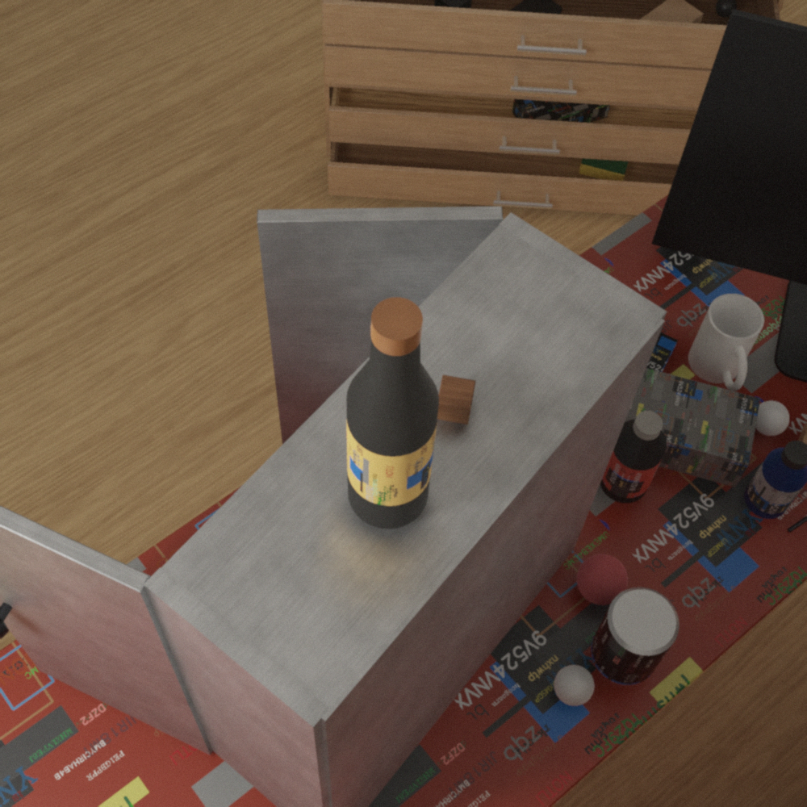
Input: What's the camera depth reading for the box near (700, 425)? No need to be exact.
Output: 1.4 metres
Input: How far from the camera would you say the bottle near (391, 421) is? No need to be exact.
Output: 0.7 metres
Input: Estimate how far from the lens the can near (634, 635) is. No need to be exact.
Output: 1.2 metres
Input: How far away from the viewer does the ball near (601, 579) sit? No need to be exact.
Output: 1.3 metres
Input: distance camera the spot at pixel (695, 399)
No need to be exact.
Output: 1.4 metres
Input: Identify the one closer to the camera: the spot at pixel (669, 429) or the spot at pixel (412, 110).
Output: the spot at pixel (669, 429)
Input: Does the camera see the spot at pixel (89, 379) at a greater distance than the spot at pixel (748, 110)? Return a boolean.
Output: true
